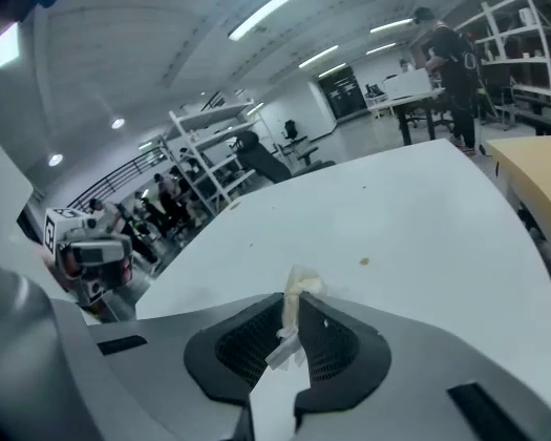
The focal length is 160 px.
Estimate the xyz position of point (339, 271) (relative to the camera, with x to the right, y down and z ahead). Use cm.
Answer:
(7.1, 5.8, 16.6)

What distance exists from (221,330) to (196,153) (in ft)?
7.825

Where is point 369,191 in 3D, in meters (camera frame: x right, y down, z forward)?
(0.164, -0.050, 0.245)

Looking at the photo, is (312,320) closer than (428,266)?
Yes

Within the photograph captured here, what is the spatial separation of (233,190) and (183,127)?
130.6 cm

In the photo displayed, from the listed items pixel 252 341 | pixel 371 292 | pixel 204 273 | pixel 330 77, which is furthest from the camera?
pixel 330 77

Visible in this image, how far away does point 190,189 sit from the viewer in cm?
281.8

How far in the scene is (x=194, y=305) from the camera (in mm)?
262

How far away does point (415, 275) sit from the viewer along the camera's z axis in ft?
0.361

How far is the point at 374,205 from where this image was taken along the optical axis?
21.4cm

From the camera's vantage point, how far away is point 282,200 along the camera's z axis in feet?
1.401

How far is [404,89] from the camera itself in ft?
3.433

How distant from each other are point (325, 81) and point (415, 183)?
23.599 ft

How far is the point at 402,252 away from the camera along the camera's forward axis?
0.135 m

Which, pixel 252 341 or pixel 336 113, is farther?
pixel 336 113

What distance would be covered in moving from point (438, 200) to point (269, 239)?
28.1cm

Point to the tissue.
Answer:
[299,289]

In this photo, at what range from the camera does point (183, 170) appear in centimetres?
232.9
